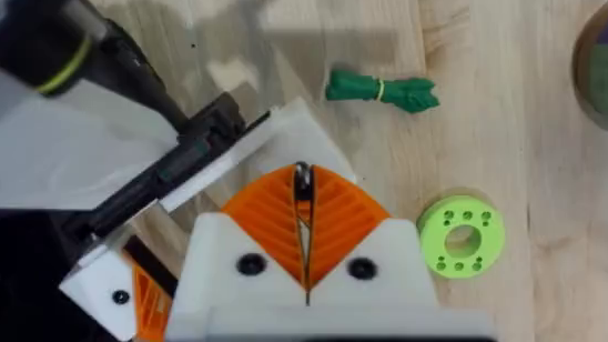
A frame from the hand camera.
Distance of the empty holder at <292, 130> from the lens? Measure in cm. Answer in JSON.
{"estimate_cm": 20.4}
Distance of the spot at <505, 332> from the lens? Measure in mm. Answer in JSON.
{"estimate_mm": 480}
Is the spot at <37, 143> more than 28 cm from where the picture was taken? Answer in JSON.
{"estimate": false}
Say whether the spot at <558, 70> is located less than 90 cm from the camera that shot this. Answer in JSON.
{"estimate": true}
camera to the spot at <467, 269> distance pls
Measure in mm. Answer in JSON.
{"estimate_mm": 426}
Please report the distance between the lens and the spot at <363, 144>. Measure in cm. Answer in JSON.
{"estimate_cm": 40.0}
